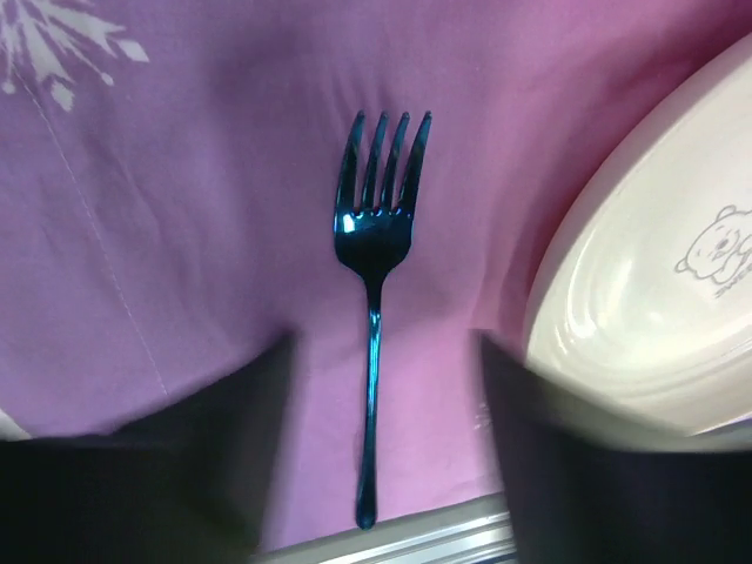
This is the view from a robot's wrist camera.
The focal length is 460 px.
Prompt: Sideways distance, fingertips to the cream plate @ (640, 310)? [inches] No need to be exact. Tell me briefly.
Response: Looks like 4 inches right.

